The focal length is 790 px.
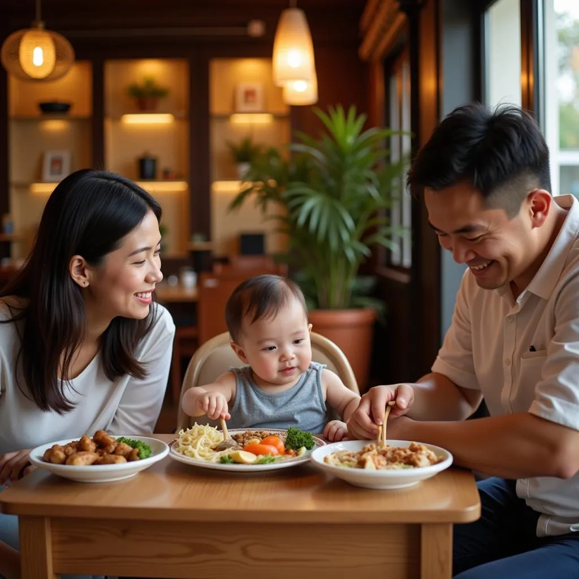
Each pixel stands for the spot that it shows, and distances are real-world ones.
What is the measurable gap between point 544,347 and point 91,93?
6.32m

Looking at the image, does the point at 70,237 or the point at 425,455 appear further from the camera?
the point at 70,237

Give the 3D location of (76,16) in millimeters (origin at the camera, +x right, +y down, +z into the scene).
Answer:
(-1882, -2406, 6957)

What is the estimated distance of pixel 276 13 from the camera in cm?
699

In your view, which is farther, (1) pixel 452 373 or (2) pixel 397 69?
(2) pixel 397 69

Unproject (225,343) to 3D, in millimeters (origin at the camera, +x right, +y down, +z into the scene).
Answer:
(-176, 148, 2162)

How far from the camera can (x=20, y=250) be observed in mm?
7586

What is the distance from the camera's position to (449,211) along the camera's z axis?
1.54m

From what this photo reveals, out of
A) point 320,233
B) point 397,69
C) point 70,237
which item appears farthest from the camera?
point 397,69

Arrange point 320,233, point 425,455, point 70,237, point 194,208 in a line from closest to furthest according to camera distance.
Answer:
point 425,455 → point 70,237 → point 320,233 → point 194,208

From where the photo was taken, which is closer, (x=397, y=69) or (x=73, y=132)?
(x=397, y=69)

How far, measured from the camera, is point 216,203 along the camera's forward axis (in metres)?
7.43

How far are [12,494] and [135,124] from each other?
6538 mm

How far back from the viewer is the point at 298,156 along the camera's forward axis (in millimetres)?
5336

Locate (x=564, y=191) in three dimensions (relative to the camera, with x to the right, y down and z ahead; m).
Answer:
(1.06, -0.37, 3.03)

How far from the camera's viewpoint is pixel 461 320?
1953 mm

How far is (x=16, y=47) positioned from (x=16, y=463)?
337cm

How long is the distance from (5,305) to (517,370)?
3.94 feet

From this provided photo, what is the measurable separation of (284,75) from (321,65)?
8.21 feet

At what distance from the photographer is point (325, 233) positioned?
5137 mm

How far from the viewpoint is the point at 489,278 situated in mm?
1608

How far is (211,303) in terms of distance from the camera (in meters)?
5.23

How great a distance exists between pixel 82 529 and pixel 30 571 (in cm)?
11
